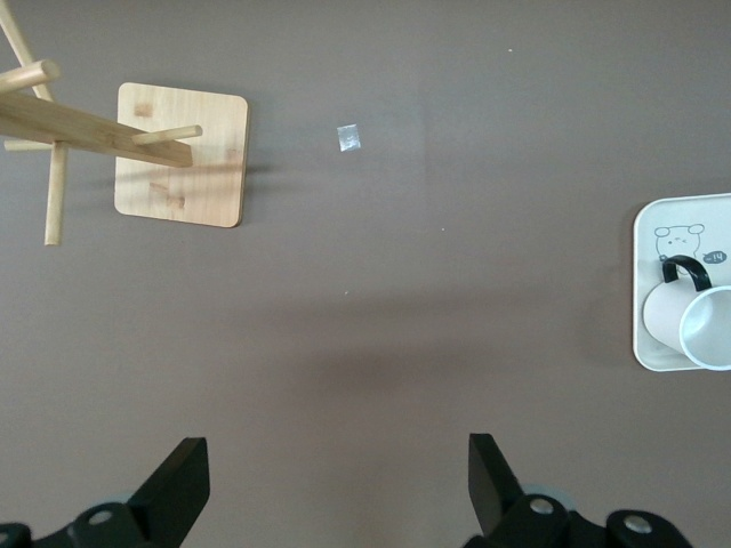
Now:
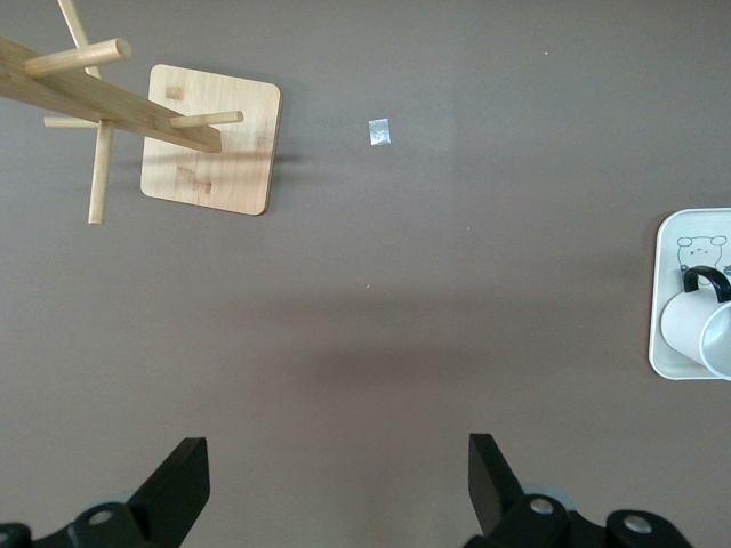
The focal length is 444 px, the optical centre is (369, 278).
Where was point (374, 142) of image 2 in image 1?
[344, 148]
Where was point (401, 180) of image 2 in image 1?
[373, 185]
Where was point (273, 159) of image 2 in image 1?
[245, 170]
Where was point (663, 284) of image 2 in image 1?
[643, 276]
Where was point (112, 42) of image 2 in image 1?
[38, 64]
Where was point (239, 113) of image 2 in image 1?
[197, 127]
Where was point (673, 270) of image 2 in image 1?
[652, 260]
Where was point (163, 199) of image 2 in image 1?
[138, 216]
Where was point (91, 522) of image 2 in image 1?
on the gripper
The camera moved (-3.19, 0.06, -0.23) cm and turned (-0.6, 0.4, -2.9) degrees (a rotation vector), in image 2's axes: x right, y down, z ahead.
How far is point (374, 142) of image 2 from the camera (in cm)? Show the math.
Same point in image 1: (344, 148)
Lens distortion: small
Without the rotation = (344, 148) rotated by (0.6, -0.4, 2.9) degrees = (348, 142)
Disparity in x = 348 − 374 = -26 px
Pixels from centre = 348 − 369 = -21 px
Depth = (focal length × move right − pixels from centre × move ahead) / disparity = (444 × (-3.19) − (-21) × (-0.23)) / (-26) = (-1416.36 − 4.83) / (-26) = -1421.19 / (-26) = 54.7 cm
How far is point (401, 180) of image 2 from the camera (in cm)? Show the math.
Same point in image 1: (373, 185)
Lens distortion: small
Without the rotation = (373, 185) rotated by (0.6, -0.4, 2.9) degrees = (375, 180)
Disparity in x = 375 − 401 = -26 px
Pixels from centre = 375 − 369 = 6 px
Depth = (focal length × move right − pixels from centre × move ahead) / disparity = (444 × (-3.19) − 6 × (-0.23)) / (-26) = (-1416.36 − (-1.38)) / (-26) = -1414.98 / (-26) = 54.4 cm
